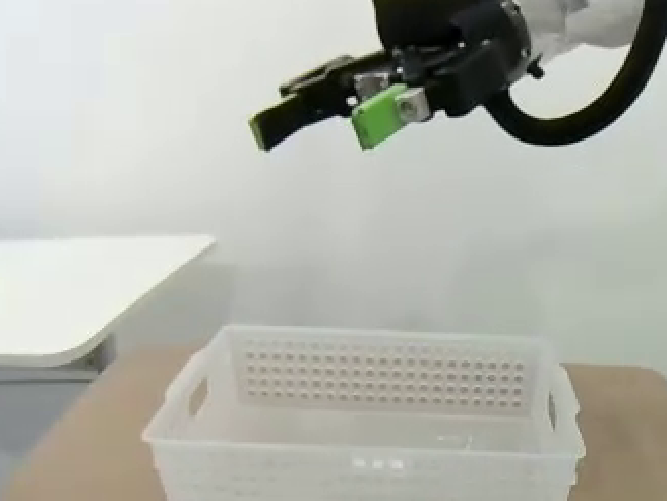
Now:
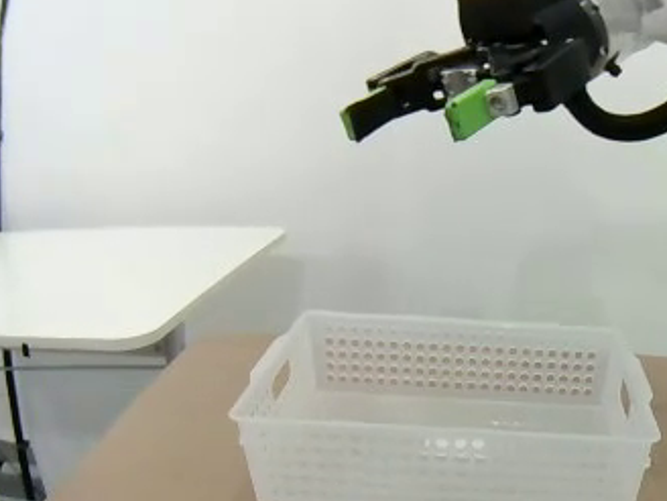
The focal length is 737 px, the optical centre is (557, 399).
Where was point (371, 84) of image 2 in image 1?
[283, 91]
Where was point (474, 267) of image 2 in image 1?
[409, 274]
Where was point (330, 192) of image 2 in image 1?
[263, 199]
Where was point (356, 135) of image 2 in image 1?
[266, 144]
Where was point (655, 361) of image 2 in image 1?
[588, 370]
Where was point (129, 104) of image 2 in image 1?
[62, 112]
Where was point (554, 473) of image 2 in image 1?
[477, 492]
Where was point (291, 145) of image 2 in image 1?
[224, 152]
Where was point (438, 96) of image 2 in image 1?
[351, 102]
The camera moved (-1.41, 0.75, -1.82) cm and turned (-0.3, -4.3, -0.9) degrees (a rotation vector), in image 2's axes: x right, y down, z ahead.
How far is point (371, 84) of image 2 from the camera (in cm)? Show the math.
In image 1: (283, 91)
Lens distortion: too large to triangulate
Estimated depth ≈ 43.6 cm
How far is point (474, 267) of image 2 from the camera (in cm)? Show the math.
In image 1: (409, 274)
Lens distortion: small
Corrected for the turn = (409, 274) rotated by (0.3, 4.3, 0.9) degrees = (468, 270)
Disparity in x = 468 − 474 = -6 px, too small to triangulate
Estimated depth ≈ 142.0 cm
